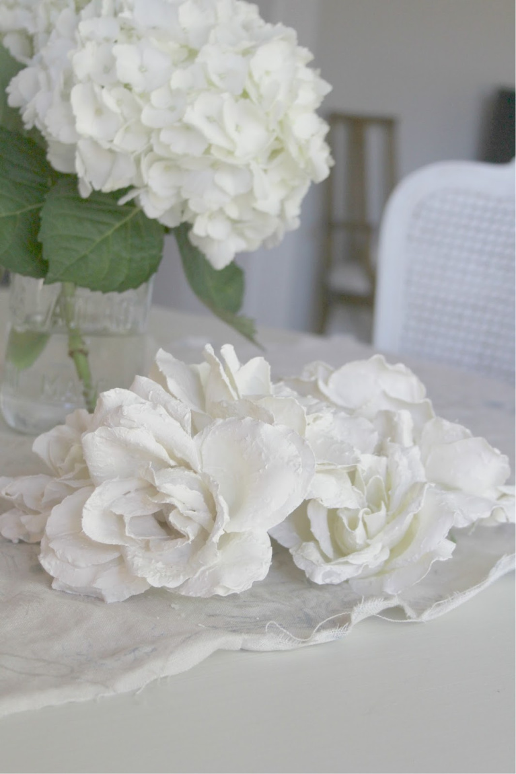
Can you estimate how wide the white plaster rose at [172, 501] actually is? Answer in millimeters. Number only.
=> 120
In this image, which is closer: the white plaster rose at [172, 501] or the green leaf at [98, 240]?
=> white plaster rose
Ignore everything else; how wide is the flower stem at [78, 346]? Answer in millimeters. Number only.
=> 9
